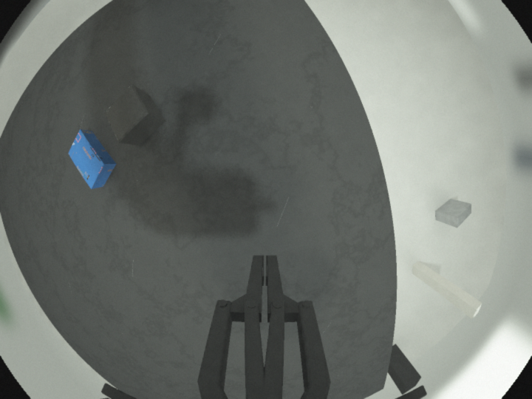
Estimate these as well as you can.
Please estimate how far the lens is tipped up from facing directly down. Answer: 11°.
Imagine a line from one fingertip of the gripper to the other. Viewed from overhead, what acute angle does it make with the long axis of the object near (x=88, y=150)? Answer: 44°.
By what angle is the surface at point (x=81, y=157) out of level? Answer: 0°.
